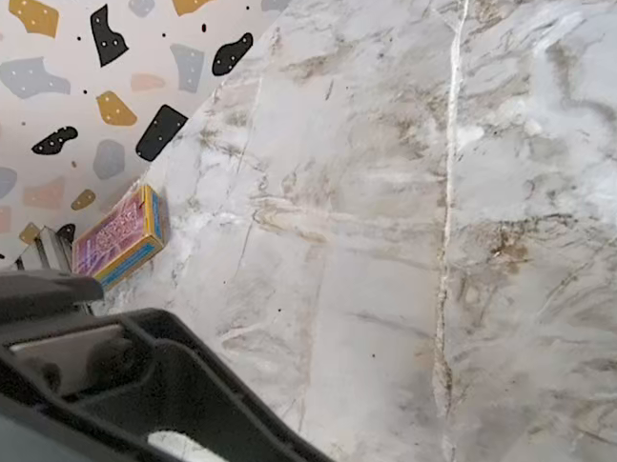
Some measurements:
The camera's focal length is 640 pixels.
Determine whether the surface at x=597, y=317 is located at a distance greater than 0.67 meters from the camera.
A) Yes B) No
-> B) No
